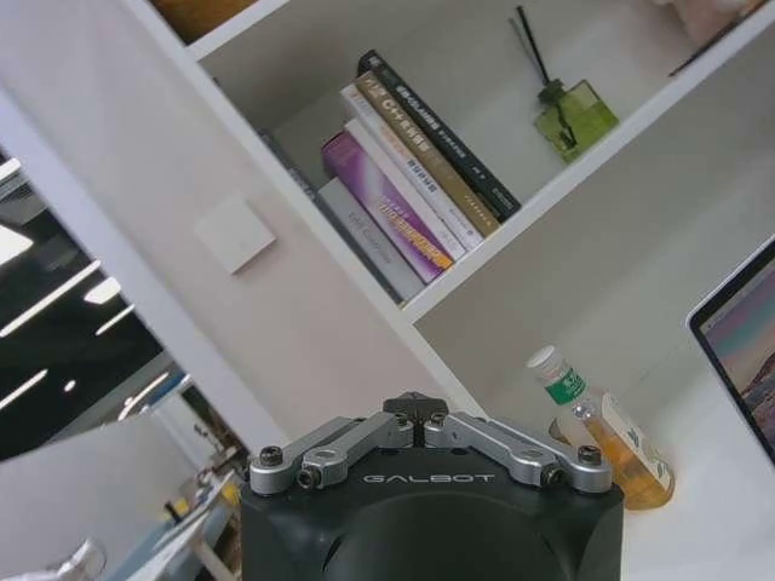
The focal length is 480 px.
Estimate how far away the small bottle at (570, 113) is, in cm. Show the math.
True size ≈ 10.0 cm
Endpoints: (544, 136), (594, 93)
Size in pixels = √((594 − 544)² + (136 − 93)²) = 66 px
Distance = focal length × true size ÷ size in pixels = 480 × 10.0 ÷ 66 = 72.7 cm
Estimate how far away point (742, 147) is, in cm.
82.5
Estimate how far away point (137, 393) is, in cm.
456.1
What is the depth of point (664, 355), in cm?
77.2
